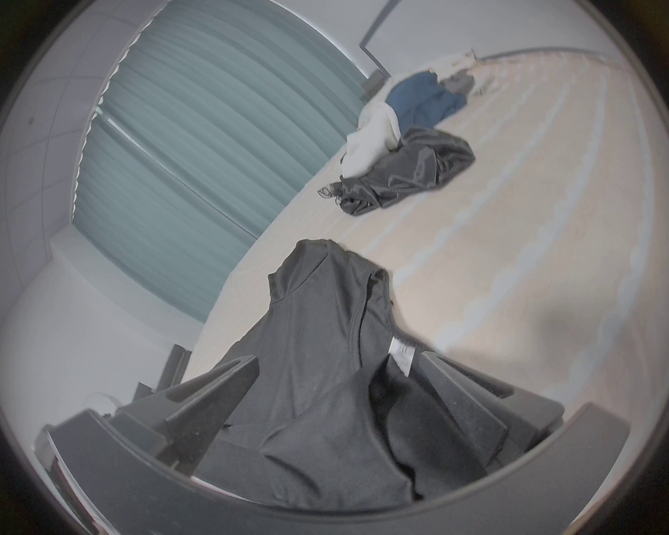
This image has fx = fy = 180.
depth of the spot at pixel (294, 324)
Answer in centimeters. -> 25.6 cm
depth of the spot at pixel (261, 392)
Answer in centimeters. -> 21.4 cm
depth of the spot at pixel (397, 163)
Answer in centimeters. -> 23.7 cm
